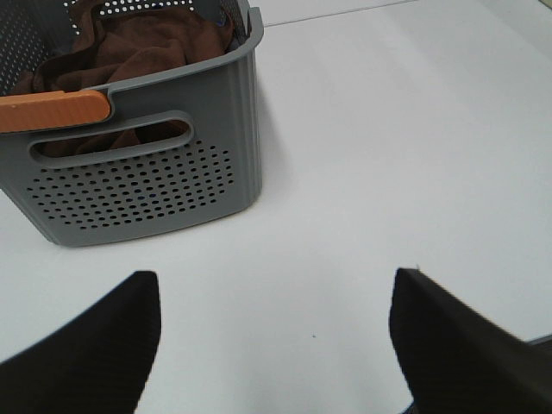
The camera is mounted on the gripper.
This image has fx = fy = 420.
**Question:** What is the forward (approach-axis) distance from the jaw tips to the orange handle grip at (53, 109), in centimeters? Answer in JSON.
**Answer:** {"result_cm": 18.4}

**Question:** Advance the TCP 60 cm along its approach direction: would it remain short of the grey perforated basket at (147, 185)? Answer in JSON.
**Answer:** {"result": false}

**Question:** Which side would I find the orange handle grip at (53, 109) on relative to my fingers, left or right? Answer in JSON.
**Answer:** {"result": "left"}

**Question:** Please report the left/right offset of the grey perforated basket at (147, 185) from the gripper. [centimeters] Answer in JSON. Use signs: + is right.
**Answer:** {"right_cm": -10.8}

